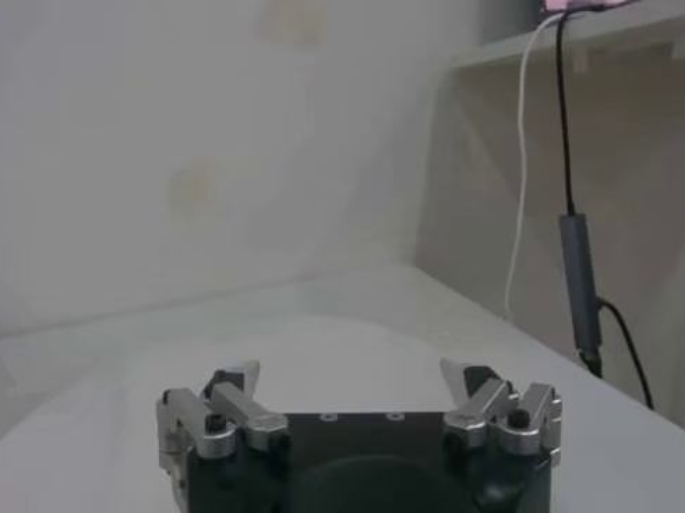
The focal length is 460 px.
**How far is it from the flat white plate at (89, 417) over to the spot at (338, 272) (centimeters)? Digits only.**
37.3

**The flat white plate at (89, 417) — depth (centimeters)? Digits only.**
33.3

**Please give distance of the spot at (288, 333) from the spot at (112, 386). (Unit: centimeters) Digits only.**
15.8

